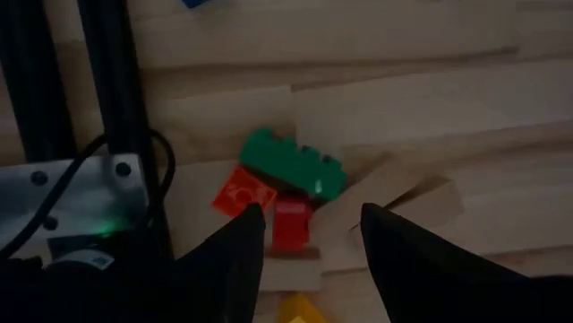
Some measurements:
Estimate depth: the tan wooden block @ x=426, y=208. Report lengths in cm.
That's 19.9 centimetres.
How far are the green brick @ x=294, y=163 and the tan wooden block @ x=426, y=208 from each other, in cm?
They're about 10.0 centimetres apart.
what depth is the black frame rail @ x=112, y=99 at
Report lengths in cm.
I'd estimate 18.4 centimetres.
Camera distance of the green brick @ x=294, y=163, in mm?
It's roughly 175 millimetres from the lens.
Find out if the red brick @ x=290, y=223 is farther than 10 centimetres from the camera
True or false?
True.
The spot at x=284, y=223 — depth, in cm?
The depth is 18.6 centimetres.
